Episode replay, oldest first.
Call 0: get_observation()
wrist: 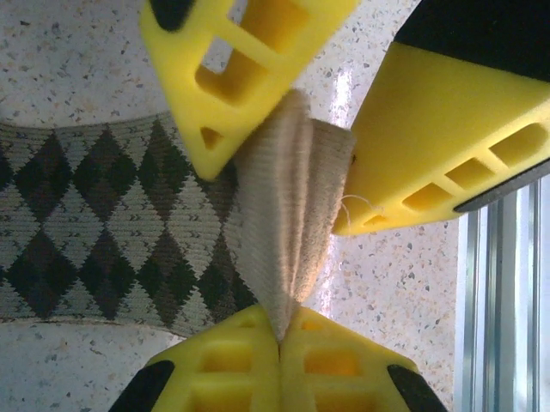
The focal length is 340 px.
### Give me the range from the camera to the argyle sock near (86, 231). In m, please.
Roughly 0.139 metres.

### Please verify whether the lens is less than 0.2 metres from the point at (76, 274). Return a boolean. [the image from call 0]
True

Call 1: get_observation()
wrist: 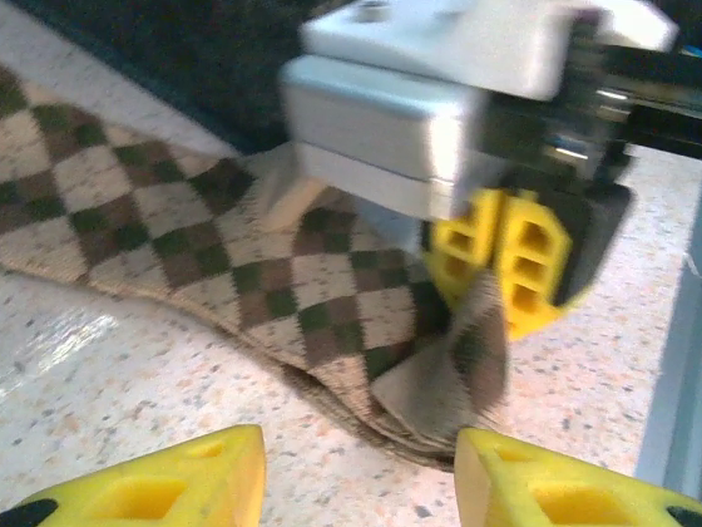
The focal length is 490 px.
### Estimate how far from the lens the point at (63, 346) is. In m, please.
Roughly 0.153 metres.

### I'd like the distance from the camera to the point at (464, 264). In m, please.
Roughly 0.178 metres.

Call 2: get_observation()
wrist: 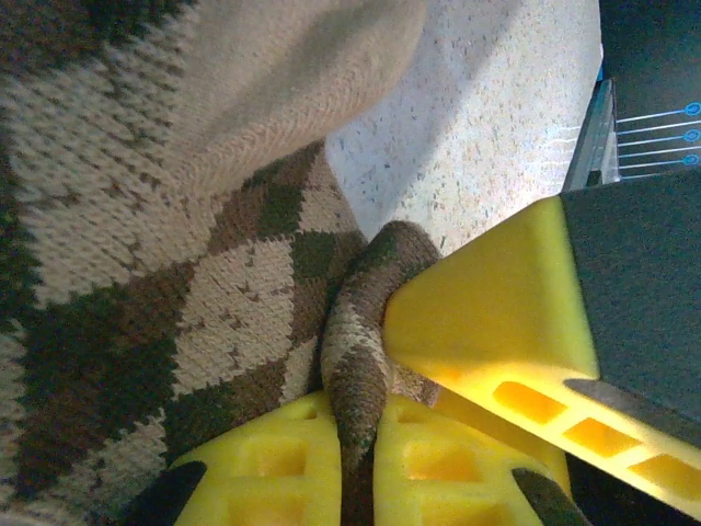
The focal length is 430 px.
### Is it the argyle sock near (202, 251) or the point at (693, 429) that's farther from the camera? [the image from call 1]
The point at (693, 429).

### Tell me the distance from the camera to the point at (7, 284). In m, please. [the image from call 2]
Roughly 0.054 metres.

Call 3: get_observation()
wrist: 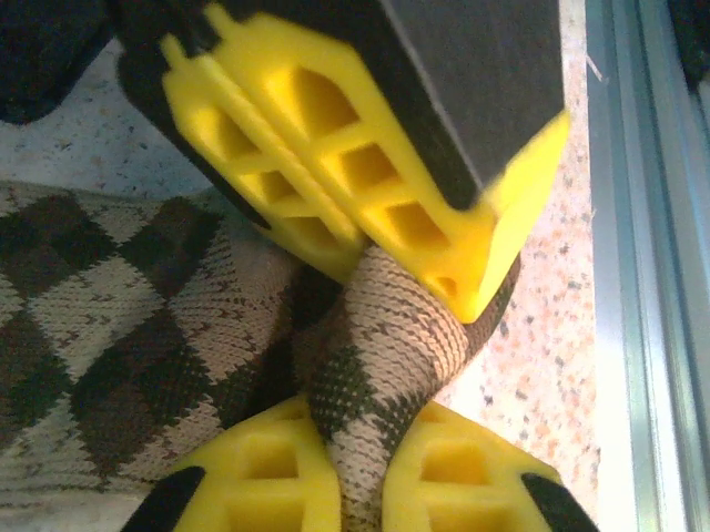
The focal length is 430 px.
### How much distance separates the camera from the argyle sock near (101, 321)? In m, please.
Roughly 0.096 metres.

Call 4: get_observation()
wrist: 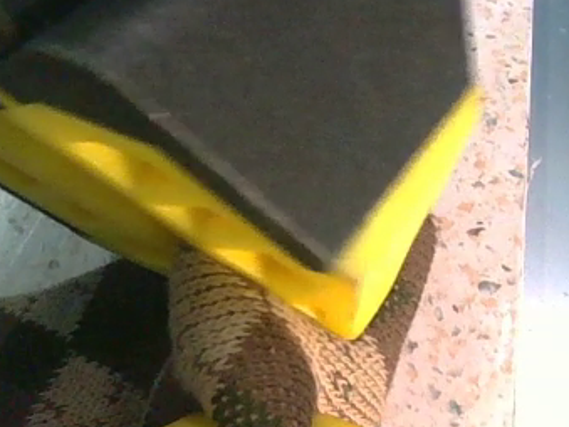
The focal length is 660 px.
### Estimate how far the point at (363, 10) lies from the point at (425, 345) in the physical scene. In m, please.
Roughly 0.090 metres.

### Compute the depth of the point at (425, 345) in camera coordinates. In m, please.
Roughly 0.139 metres.

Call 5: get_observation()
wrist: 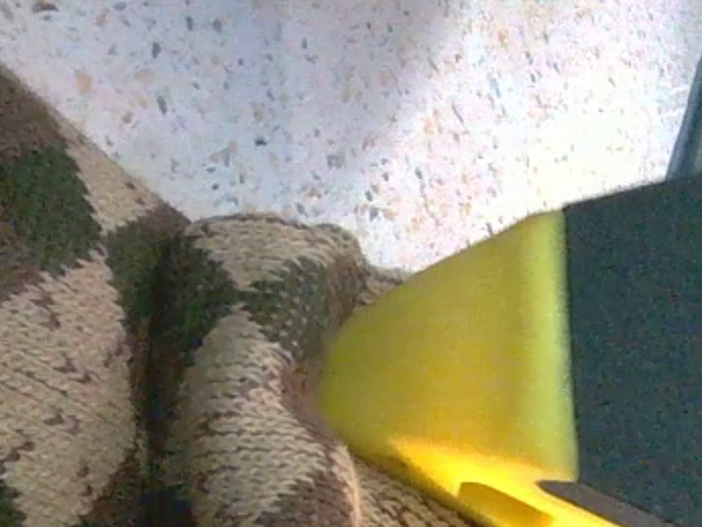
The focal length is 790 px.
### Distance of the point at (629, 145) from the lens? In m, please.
Roughly 0.317 metres.

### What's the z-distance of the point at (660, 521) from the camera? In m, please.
Roughly 0.078 metres.

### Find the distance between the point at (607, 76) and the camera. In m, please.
Roughly 0.307 metres.

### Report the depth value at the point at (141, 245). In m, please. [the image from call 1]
Roughly 0.176 metres.

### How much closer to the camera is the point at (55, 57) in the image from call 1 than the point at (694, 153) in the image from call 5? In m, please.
0.180 metres.

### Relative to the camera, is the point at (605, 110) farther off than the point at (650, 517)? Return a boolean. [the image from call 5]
True

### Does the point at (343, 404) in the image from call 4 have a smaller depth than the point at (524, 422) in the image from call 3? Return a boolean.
True

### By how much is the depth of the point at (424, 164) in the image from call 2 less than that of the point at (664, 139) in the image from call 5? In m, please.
0.210 metres.

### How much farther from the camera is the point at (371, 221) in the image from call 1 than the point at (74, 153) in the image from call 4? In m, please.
0.157 metres.

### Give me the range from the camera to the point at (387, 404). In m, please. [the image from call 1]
Roughly 0.157 metres.

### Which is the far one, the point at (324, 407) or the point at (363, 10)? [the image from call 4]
The point at (324, 407).

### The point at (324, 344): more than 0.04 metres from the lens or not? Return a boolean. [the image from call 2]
True

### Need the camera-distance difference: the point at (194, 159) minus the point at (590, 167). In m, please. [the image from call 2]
Roughly -0.370 metres.

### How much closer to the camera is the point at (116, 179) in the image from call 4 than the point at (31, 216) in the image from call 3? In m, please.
0.035 metres.

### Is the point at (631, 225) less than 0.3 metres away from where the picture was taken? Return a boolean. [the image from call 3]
True

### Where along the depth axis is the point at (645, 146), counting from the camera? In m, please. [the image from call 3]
Roughly 0.198 metres.

